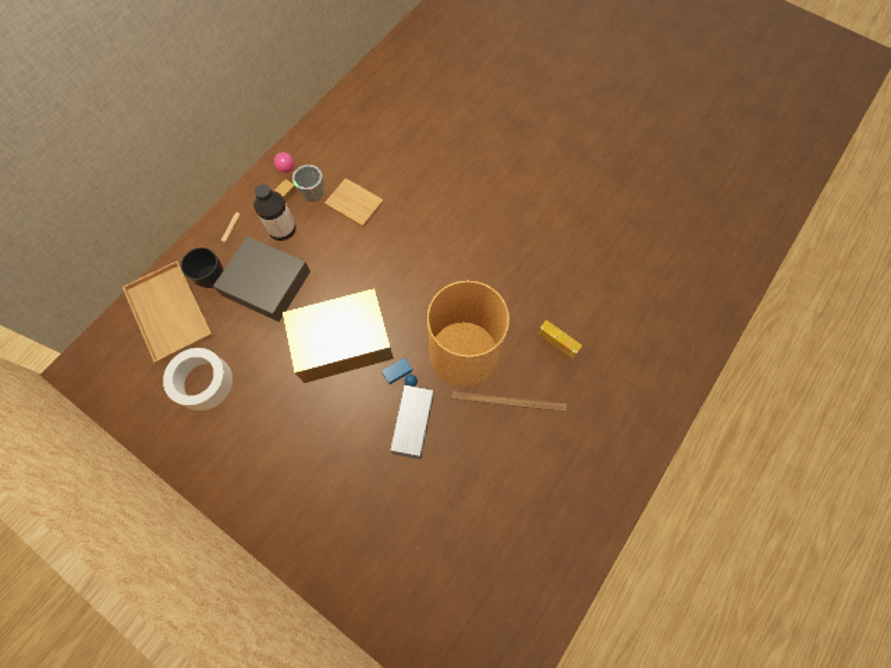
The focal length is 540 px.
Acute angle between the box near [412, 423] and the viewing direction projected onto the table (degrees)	10
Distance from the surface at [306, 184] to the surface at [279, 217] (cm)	14.7
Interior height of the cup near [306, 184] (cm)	5.6
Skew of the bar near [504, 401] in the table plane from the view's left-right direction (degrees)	6
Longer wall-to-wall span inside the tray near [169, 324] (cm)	18.1
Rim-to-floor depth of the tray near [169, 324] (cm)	1.4
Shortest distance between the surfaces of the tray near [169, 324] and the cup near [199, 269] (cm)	1.5
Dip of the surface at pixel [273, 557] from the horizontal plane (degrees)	0
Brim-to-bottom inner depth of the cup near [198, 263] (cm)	5.6
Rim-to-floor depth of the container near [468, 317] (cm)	18.7
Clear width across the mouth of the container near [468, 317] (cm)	13.1
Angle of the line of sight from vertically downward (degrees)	20
